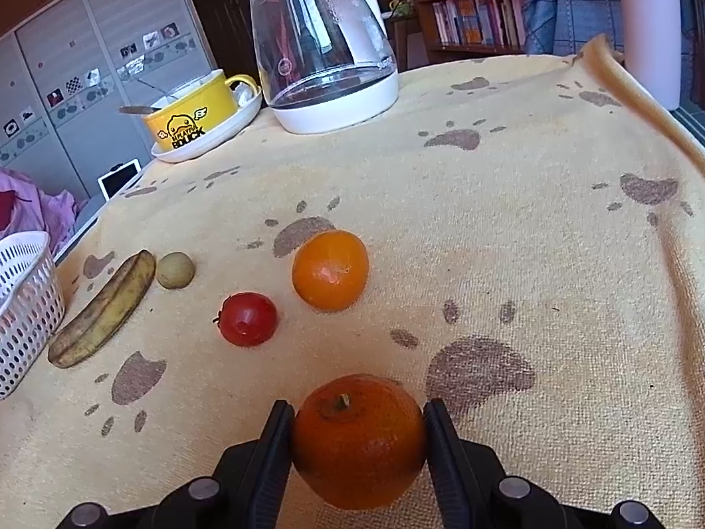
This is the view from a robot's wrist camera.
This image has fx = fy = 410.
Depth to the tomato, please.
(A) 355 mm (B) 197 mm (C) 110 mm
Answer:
B
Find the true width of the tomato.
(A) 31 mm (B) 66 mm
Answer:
A
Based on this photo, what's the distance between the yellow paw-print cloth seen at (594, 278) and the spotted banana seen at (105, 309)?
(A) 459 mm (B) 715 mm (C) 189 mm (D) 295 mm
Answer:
D
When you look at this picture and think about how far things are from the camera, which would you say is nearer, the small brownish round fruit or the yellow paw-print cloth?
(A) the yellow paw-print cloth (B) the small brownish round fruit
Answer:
A
